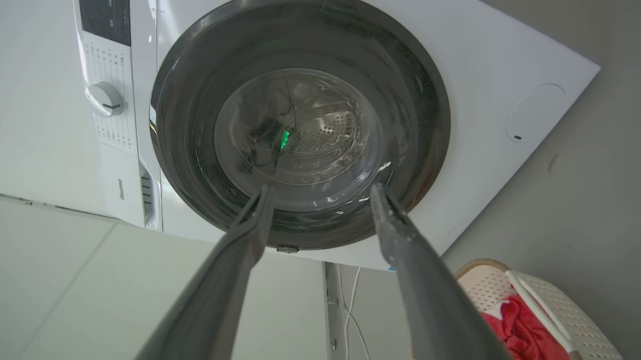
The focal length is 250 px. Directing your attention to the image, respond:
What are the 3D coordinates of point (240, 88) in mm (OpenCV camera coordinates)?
(-115, -132, 364)

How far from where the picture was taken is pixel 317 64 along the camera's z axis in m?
0.35

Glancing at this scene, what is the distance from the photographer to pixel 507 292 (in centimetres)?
45.4

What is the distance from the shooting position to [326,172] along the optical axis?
0.52 meters

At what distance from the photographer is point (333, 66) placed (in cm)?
34.7

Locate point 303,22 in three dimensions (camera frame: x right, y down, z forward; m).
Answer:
(-0.018, -0.193, 0.304)

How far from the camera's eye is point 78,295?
0.94 metres

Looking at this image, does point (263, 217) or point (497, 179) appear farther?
point (497, 179)

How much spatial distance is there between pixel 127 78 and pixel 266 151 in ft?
0.82

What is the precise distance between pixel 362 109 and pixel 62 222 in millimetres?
1544

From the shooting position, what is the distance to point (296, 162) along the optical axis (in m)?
0.51

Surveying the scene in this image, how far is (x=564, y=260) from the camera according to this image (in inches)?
16.39

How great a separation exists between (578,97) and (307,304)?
1.35 m

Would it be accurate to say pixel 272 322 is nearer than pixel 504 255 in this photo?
No

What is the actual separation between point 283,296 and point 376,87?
127.7 centimetres

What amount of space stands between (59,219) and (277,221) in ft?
4.36

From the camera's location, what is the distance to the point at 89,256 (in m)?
1.07

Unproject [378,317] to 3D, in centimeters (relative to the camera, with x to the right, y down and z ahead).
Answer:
(23.5, 54.3, 93.9)

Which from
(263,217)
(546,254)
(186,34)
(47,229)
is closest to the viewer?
(263,217)

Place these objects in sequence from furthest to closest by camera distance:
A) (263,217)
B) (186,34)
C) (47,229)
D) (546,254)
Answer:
(47,229)
(546,254)
(186,34)
(263,217)

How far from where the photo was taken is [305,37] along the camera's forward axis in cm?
31.7

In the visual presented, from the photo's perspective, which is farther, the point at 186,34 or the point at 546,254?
the point at 546,254

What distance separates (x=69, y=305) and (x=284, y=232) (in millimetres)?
1036
